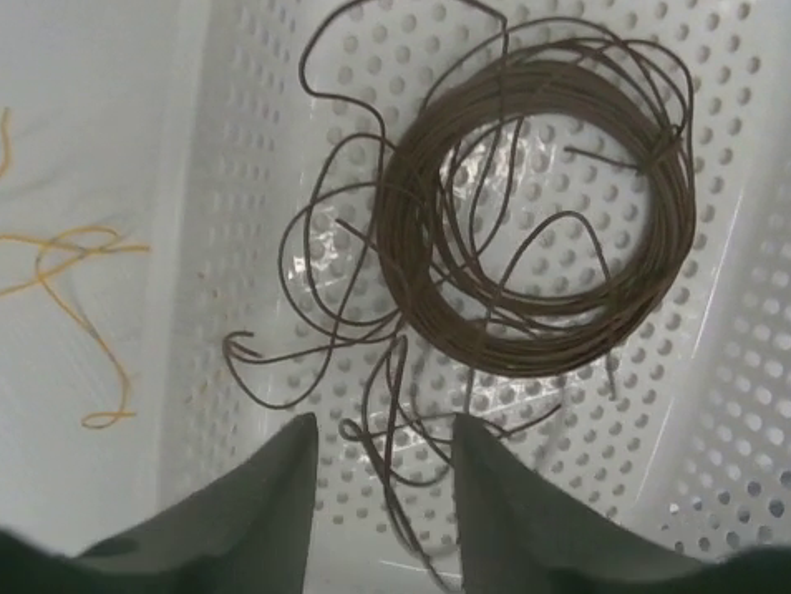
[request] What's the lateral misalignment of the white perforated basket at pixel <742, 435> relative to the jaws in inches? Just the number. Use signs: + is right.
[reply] 6
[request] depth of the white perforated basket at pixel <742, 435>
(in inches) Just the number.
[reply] 10
